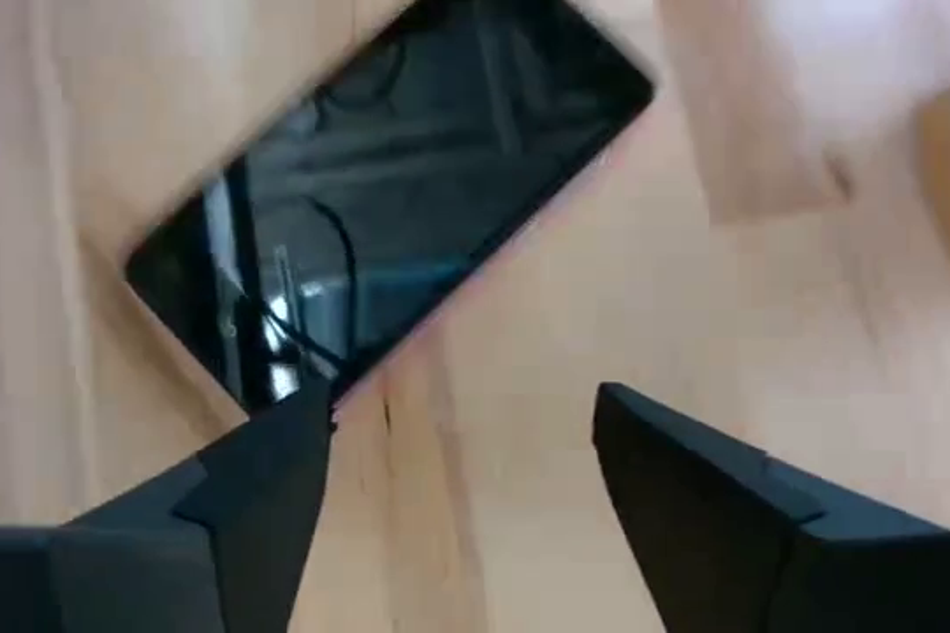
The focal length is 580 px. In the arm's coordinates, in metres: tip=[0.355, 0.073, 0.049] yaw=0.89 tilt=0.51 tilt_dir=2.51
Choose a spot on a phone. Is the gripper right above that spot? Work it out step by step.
Phone: at (299, 264)
Going straight down, the gripper lands at: (467, 413)
Offset right in the picture ≈ -0.047 m
Offset up in the picture ≈ 0.040 m
Picture right, in the arm's axes = (cos(yaw), sin(yaw)) = (cos(0.89), sin(0.89)) = (0.629, 0.777)
Picture up, in the arm's axes = (-sin(yaw), cos(yaw)) = (-0.777, 0.629)
Move = offset right × picture right + offset up × picture up = -0.047 × (0.629, 0.777) + 0.040 × (-0.777, 0.629) = (-0.061, -0.011) m
Target = tip + move = (0.355, 0.073) + (-0.061, -0.011) = (0.294, 0.062) m
Distance to move = √((-0.061)² + (-0.011)²) = 0.062 m
Lined up (within 0.02 m)? 0.062 ≥ 0.02, so no
